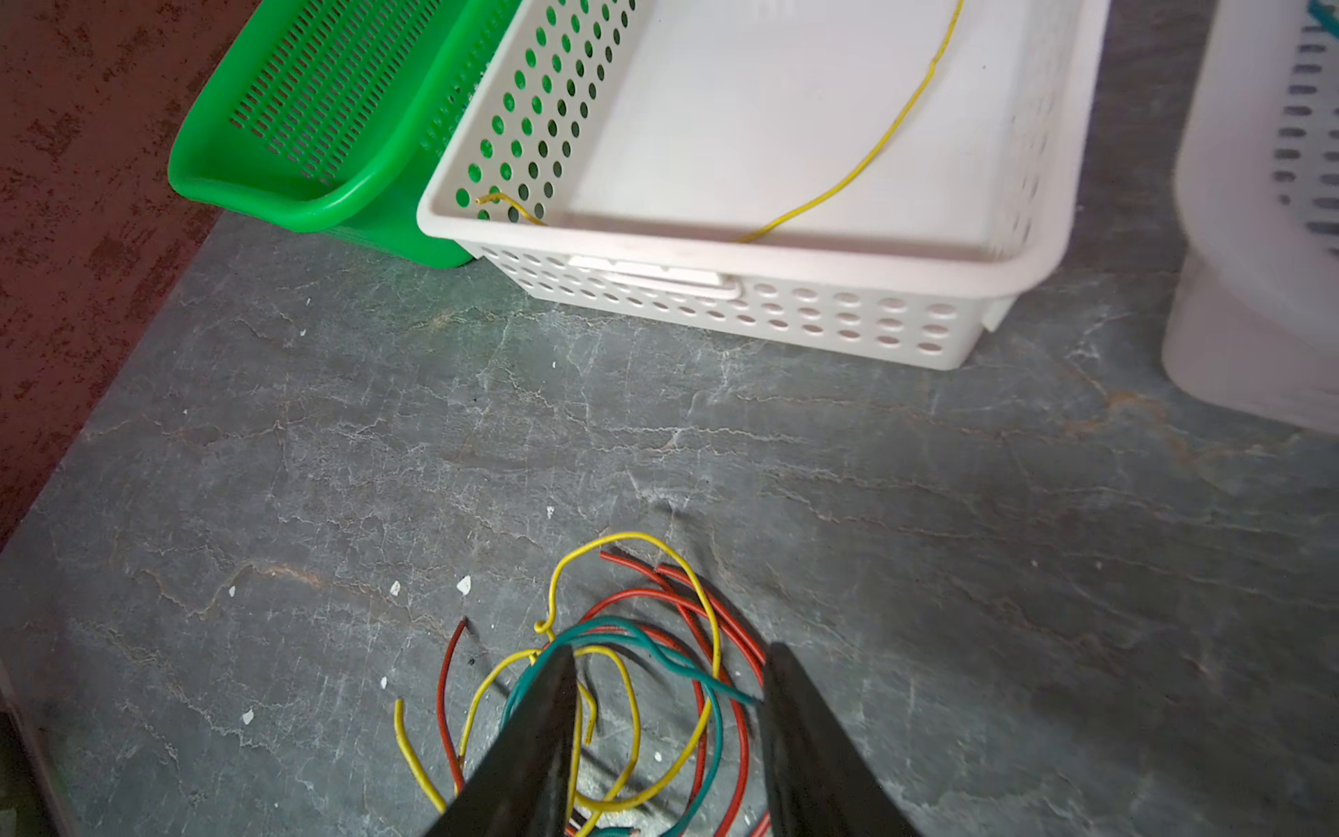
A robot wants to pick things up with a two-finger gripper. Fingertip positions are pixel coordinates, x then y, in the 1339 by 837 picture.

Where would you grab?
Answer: [[409, 684], [547, 767]]

